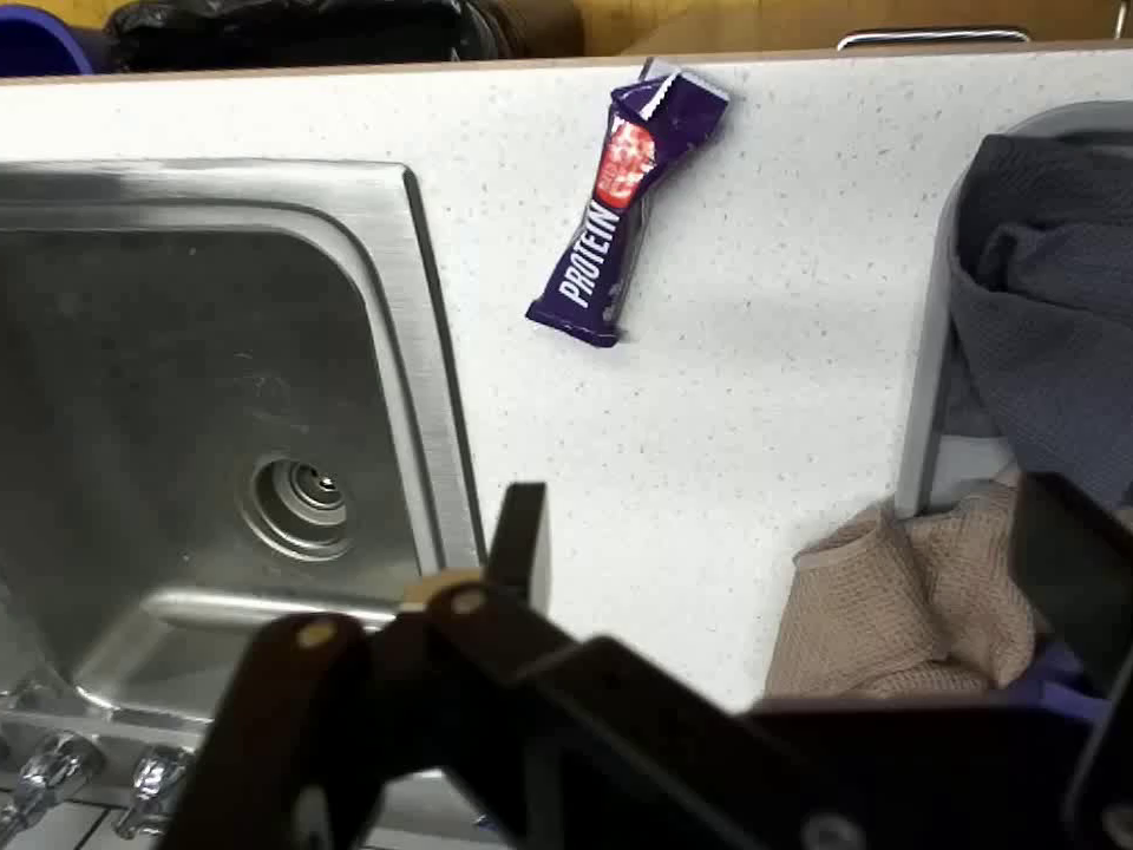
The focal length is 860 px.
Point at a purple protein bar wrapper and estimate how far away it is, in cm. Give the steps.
Pixel: (611, 213)
Edge pixels: (560, 331), (685, 71)
Span in pixels = sqrt((685 - 560)^2 + (331 - 71)^2) = 288 px
Physical span: about 14.2 cm
Distance from the camera = focal length * physical span / span in pixels = 860 * 14.2 / 288 = 42.4 cm
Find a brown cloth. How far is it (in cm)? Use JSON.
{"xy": [870, 608], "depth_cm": 43.9}
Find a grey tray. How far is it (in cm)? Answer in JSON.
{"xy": [927, 391], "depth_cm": 42.8}
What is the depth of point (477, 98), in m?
0.418
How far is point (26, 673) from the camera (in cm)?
75.5
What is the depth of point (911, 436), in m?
0.442
